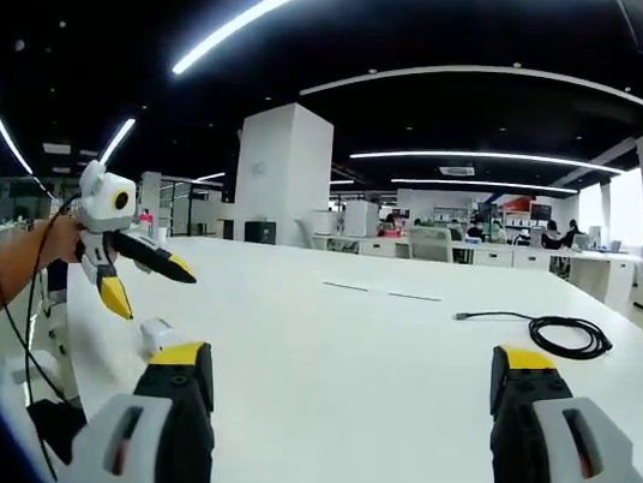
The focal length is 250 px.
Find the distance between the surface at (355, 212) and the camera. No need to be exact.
2.7 m
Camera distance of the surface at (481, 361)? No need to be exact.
0.2 m
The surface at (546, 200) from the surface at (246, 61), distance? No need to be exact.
6.4 m
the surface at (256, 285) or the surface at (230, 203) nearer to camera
the surface at (256, 285)
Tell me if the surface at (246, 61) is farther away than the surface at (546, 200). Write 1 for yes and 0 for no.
0
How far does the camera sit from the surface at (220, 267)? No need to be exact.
0.8 m
